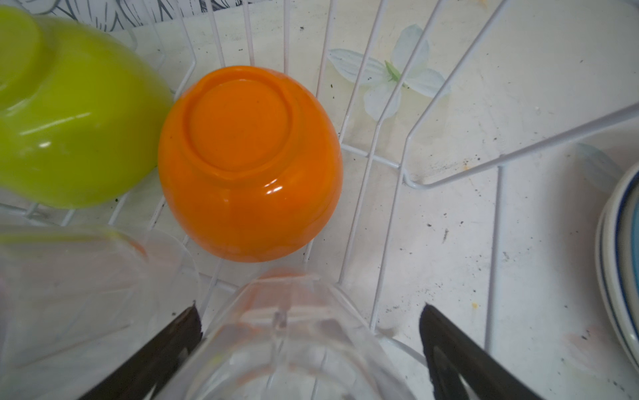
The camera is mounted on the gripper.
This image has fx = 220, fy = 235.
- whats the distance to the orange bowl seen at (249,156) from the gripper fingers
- 7.2 cm
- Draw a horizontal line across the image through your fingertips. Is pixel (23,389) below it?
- yes
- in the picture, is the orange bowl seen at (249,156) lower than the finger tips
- no
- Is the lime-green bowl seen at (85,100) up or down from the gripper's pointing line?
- up
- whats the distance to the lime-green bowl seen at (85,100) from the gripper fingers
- 15.1 cm
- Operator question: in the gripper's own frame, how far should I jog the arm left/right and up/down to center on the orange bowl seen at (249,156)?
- left by 2.7 cm, up by 5.6 cm
